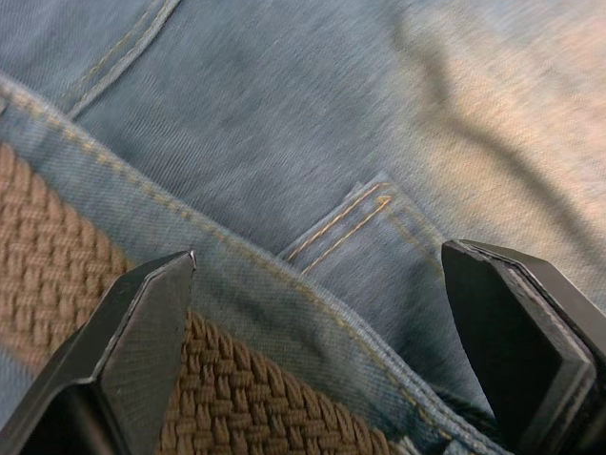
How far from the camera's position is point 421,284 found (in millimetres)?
110

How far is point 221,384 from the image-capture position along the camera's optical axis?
0.289 ft

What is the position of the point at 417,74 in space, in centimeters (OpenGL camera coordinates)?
(3.7, 5.0, -12.0)

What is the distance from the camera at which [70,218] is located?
101 millimetres

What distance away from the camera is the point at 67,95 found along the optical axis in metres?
0.125

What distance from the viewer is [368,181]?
11.7 centimetres

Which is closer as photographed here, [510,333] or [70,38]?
[510,333]

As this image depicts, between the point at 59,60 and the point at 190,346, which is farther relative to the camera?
the point at 59,60

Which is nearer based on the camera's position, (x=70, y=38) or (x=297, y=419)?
(x=297, y=419)

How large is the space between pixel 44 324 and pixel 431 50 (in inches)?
5.29

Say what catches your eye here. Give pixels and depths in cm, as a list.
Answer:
- belt [55, 256]: 9.3 cm

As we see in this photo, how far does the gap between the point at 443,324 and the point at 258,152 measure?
76 millimetres

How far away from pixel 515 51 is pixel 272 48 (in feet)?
0.265

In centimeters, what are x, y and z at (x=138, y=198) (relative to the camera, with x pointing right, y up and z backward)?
(-4.8, 0.8, -10.9)

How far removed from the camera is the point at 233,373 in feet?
0.294

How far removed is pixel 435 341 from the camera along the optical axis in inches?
3.95

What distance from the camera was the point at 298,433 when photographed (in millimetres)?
85

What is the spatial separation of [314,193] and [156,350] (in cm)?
6.5
